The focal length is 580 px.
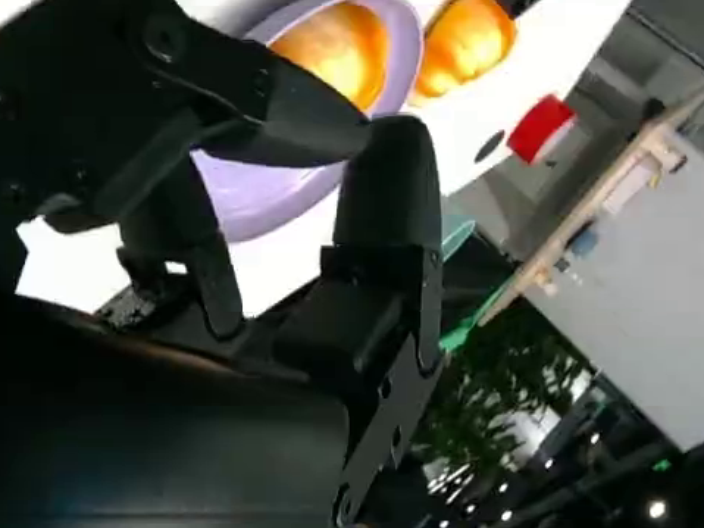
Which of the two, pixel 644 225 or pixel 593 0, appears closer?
pixel 593 0

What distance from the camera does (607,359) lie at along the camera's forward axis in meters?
2.75

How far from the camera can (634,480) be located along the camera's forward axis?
4527 mm

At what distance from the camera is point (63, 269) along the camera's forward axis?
0.33 m

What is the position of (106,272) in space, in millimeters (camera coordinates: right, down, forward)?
(-151, 6, 357)

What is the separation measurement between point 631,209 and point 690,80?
1.743ft

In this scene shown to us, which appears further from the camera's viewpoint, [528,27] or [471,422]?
[471,422]

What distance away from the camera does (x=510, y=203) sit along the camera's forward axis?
7.350ft

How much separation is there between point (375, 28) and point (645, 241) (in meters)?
2.25

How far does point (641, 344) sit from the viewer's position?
2558 millimetres

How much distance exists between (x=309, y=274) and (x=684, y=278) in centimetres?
208.4

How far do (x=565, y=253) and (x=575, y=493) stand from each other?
3093 mm

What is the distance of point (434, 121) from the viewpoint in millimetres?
577

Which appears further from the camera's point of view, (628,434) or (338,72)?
(628,434)

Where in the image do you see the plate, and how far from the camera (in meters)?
(256, 183), 0.401 meters

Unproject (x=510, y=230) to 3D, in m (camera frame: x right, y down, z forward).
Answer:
(0.626, -0.133, 2.267)

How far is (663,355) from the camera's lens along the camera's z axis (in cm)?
250.8

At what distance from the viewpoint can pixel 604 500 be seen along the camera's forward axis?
15.140 feet
